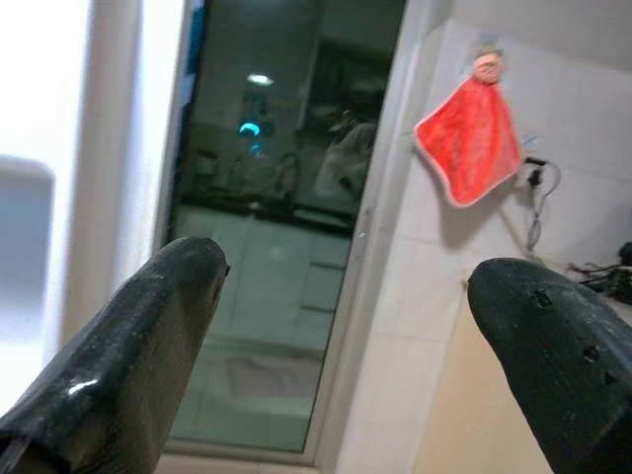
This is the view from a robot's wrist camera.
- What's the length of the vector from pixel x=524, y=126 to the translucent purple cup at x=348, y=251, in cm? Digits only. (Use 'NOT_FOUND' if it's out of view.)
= NOT_FOUND
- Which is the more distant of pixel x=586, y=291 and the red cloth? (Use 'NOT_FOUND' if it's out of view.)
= red cloth
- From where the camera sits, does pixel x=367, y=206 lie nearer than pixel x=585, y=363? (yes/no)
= No
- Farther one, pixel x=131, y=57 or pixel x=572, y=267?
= pixel x=572, y=267
